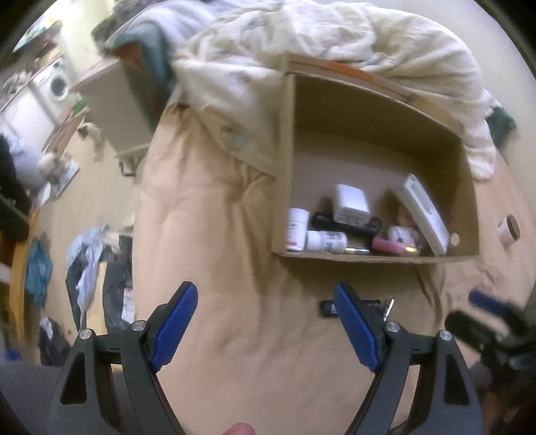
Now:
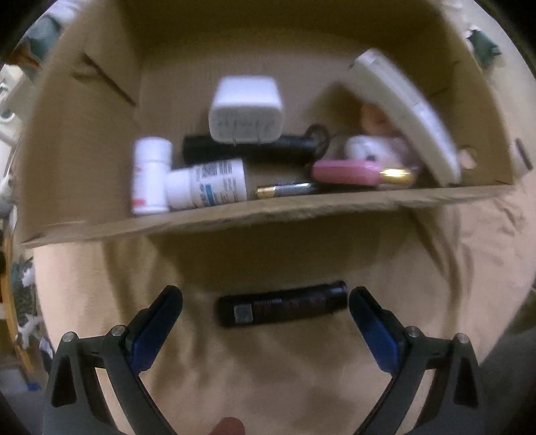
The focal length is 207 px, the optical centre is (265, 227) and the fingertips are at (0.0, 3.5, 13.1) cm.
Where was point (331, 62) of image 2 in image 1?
[388, 174]
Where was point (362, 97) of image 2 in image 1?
[401, 202]
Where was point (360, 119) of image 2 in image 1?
[397, 215]
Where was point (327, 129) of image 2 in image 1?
[380, 220]
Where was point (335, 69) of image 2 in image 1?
[390, 179]
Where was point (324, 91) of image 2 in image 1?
[382, 193]
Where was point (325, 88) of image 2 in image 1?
[382, 191]
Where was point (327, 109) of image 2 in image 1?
[382, 205]
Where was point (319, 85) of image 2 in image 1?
[380, 188]
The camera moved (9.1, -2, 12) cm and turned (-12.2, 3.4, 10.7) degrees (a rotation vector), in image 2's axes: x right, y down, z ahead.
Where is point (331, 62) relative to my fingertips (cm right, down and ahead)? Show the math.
Match in image 1: (388, 174)
Lens distortion: too large to triangulate
Estimated depth ~ 13.7 cm
Right of the camera ~ 6.0 cm
Down from the camera ~ -15.2 cm
From the fingertips = (right, down, depth) - fingertips = (6.0, -15.2, 13.7) - (0.0, 3.5, 13.1) = (6.0, -18.7, 0.6) cm
Between the fingers? no
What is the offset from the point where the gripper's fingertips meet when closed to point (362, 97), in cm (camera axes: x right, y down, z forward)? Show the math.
Match in image 1: (401, 202)
Lens distortion: too large to triangulate
Estimated depth ~ 14.1 cm
Right of the camera ~ 8.6 cm
Down from the camera ~ -11.5 cm
From the fingertips = (right, down, depth) - fingertips = (8.6, -11.5, 14.1) - (0.0, 3.5, 13.1) = (8.6, -15.0, 1.0) cm
Between the fingers? no
